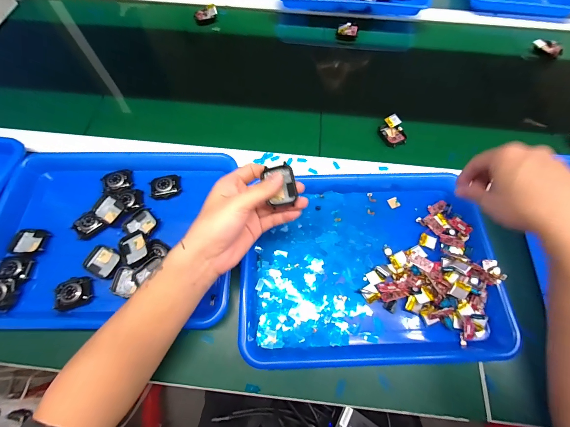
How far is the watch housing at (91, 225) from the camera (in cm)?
38.4
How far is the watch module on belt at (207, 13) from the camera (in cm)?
58.1
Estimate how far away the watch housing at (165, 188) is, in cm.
40.7
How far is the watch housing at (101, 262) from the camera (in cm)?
36.4
